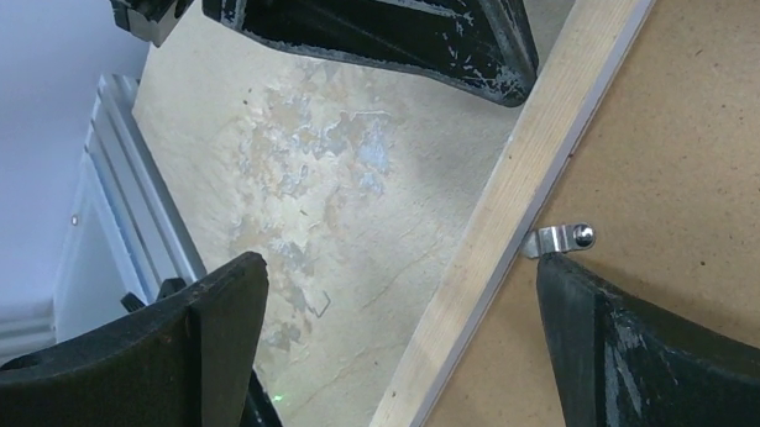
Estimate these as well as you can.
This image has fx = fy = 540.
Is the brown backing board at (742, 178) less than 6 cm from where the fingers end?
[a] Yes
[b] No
b
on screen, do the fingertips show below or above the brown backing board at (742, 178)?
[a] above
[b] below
b
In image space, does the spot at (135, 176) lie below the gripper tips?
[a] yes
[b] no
b
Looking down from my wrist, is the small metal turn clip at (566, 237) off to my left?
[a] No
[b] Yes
a
